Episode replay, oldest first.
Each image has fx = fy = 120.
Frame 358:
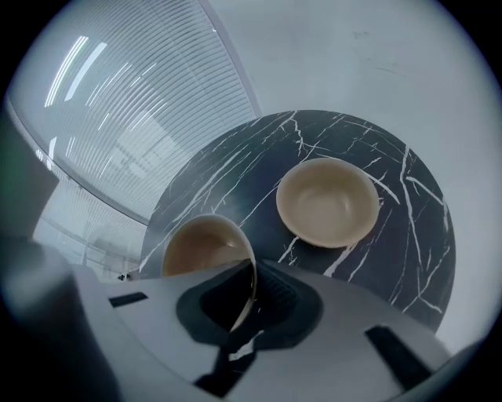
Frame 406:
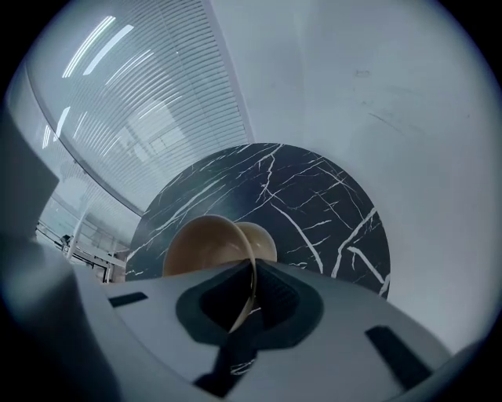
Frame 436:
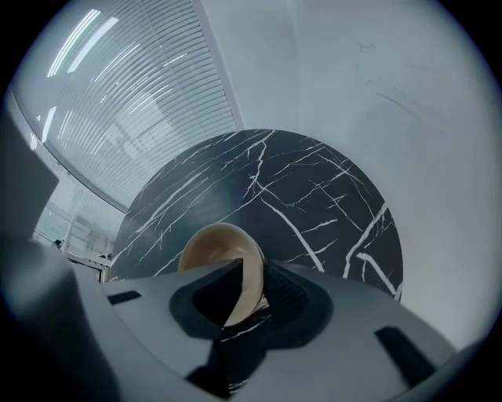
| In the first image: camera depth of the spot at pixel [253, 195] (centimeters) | 23.1 |
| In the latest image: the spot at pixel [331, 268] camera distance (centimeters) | 13.8 |
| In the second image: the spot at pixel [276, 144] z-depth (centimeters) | 45.0 |
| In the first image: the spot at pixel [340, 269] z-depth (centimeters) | 11.6 |
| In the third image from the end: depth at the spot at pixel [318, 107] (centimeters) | 49.3 |
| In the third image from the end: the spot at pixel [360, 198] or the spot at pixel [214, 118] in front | spot at pixel [360, 198] |
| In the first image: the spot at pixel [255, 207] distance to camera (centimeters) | 21.4 |
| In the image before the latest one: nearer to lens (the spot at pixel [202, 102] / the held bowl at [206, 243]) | held bowl at [206, 243] |
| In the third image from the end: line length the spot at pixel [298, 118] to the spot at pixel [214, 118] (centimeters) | 37.5 |
